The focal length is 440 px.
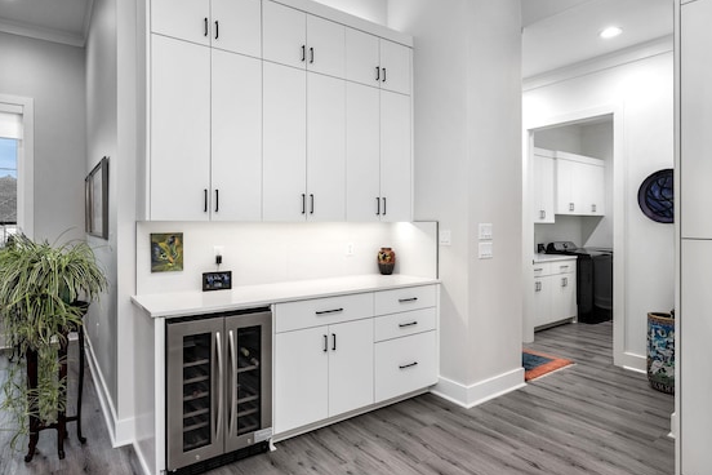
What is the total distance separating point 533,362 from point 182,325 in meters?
3.29

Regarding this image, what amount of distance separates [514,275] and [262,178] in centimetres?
210

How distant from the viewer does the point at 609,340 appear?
5045 millimetres

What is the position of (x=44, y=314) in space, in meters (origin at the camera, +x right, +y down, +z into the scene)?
(-1.58, 0.39, 2.17)

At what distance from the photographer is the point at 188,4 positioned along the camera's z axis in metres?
2.40

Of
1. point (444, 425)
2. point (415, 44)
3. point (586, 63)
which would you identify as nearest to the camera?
point (444, 425)

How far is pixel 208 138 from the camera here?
2.49 metres

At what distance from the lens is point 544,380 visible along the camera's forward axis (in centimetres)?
373

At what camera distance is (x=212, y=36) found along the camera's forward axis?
2490 millimetres

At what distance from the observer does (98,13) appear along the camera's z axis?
336 centimetres

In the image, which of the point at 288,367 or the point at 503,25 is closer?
the point at 288,367

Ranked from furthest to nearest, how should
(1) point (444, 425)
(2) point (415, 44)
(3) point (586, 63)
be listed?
(3) point (586, 63) > (2) point (415, 44) > (1) point (444, 425)

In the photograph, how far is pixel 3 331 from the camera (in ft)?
7.18

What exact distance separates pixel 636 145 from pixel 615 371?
6.71 feet

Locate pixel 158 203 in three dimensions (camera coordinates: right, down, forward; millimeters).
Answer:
(-1081, -187, 2350)

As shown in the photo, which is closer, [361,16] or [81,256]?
[81,256]

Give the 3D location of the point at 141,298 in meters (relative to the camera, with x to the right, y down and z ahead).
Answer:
(-1.22, 0.35, 2.46)

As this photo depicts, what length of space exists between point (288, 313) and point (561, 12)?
115 inches

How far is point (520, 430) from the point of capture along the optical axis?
2.82 m

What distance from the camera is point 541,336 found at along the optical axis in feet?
17.1

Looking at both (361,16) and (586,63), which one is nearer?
(361,16)

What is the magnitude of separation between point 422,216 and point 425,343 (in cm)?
97

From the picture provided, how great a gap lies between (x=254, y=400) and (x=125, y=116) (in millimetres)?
1799
